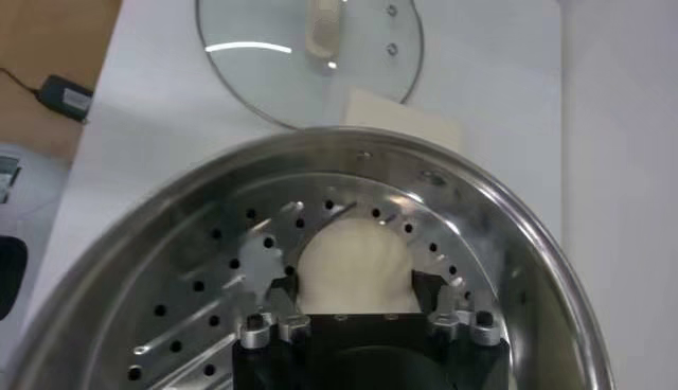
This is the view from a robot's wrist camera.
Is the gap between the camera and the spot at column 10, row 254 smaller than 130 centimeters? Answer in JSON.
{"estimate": true}

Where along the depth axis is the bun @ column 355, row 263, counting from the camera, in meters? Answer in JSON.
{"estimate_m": 0.217}

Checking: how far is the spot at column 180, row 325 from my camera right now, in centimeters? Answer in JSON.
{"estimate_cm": 21.0}

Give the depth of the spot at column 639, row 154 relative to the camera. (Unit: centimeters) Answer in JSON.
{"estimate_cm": 40.5}

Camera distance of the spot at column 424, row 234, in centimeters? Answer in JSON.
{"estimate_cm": 25.9}

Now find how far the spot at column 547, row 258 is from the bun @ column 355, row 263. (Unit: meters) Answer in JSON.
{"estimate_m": 0.118}

